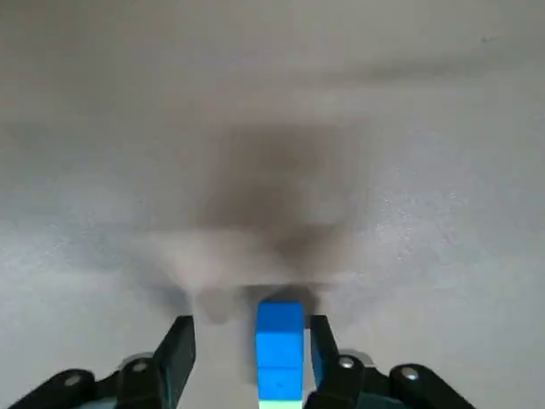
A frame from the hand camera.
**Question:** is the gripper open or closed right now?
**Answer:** It's open, with a gap between the two fingers.

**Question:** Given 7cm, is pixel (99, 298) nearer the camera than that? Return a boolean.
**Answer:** False

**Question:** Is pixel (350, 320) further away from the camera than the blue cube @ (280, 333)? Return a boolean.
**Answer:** True

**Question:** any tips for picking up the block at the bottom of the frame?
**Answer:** Centre it between the fingers first, since it sits closer to the right one.

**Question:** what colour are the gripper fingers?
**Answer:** Black, with silver screws

